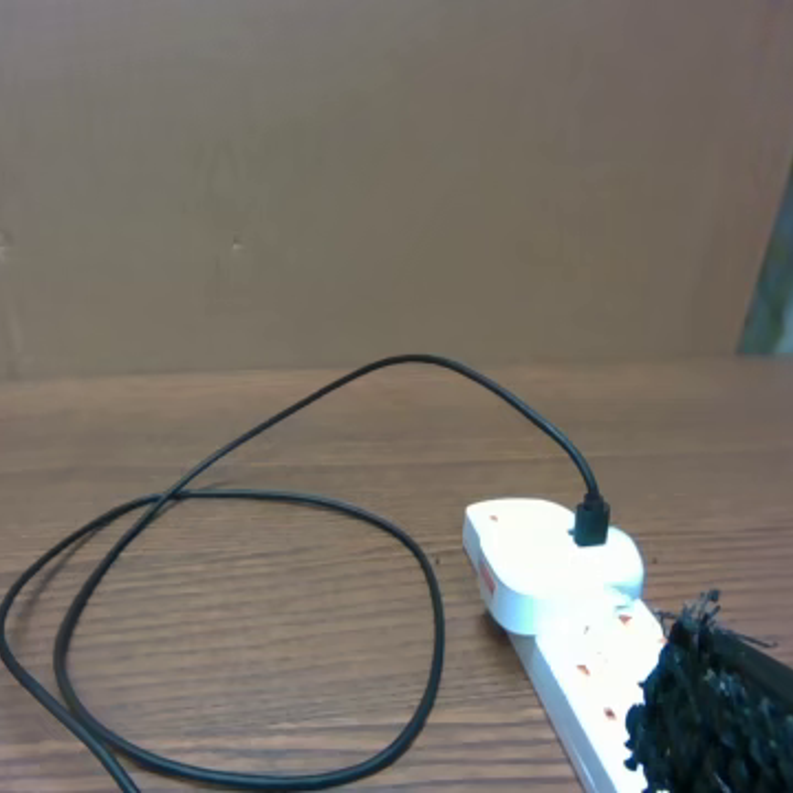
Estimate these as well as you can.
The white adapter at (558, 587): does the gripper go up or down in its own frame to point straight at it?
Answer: Down.
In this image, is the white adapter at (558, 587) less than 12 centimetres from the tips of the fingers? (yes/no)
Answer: No.
